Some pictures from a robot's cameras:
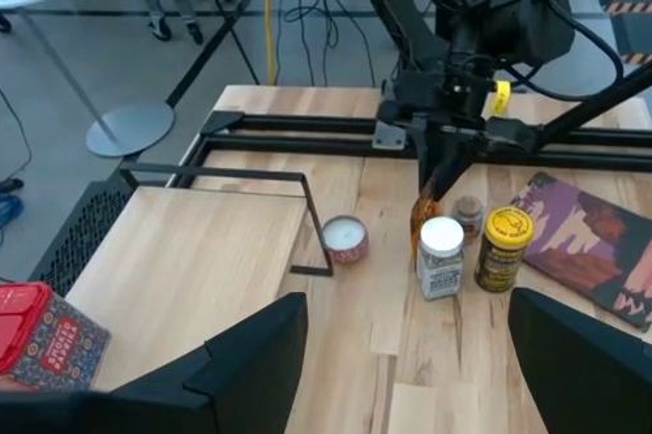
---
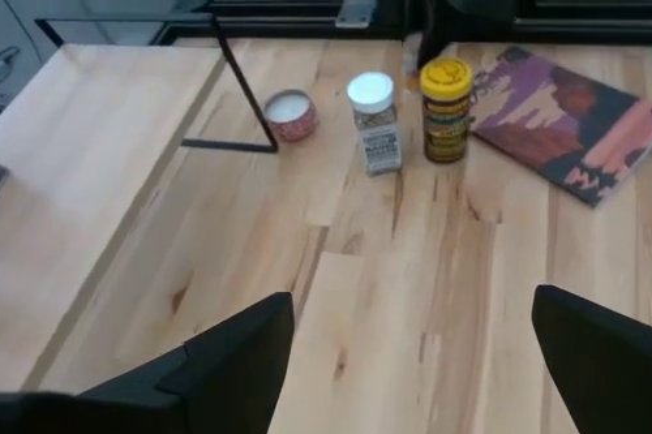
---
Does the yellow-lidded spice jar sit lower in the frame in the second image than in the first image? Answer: no
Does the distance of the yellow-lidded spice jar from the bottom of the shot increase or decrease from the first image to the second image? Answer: increase
